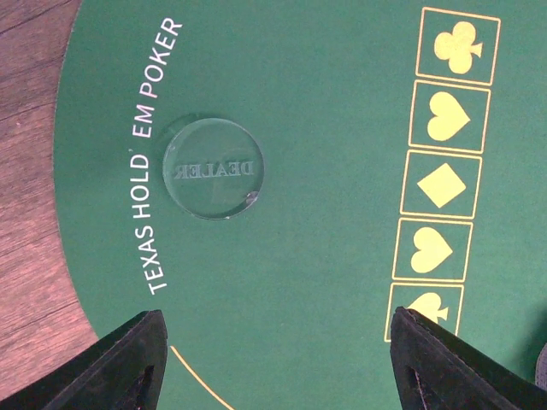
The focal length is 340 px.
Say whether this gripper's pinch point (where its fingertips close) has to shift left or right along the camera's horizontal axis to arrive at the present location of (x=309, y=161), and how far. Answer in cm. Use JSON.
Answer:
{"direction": "right", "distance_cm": 2.0}

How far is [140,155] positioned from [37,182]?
6.2 centimetres

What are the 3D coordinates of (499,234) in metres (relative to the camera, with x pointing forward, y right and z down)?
(0.237, 0.159, 0.019)

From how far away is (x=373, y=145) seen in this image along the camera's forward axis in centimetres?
21.7

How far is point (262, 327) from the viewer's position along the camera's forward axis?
0.726 feet

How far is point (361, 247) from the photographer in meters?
0.224

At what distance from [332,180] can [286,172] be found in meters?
0.030

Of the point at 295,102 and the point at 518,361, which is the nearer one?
the point at 295,102

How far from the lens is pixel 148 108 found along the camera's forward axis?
19.7 centimetres

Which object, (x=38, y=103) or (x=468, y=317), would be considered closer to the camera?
(x=38, y=103)

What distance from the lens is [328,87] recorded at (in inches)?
8.24

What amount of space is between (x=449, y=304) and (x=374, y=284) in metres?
0.060

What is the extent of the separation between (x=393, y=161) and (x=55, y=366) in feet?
0.830

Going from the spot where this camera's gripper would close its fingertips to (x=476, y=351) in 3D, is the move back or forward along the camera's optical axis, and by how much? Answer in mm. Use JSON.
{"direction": "back", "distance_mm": 28}

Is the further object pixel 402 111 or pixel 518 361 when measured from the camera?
pixel 518 361

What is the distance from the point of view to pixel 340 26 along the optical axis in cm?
20.6

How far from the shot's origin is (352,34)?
0.208m

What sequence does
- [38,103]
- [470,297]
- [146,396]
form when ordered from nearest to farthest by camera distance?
[146,396] → [38,103] → [470,297]

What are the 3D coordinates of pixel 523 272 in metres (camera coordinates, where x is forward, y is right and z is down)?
(0.243, 0.181, 0.048)

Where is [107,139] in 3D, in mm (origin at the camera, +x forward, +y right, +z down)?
(196, -100, -40)

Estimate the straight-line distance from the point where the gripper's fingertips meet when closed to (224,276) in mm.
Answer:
124

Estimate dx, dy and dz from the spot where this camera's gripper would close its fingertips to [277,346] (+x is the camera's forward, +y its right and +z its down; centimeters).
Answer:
(12.9, 0.0, 5.8)

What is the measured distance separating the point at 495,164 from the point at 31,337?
324 mm

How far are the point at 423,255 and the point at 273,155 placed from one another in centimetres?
12.5

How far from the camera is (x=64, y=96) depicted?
0.190m

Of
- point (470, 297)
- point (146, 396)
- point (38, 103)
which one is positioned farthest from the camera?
point (470, 297)

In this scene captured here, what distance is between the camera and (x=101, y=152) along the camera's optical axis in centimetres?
19.6
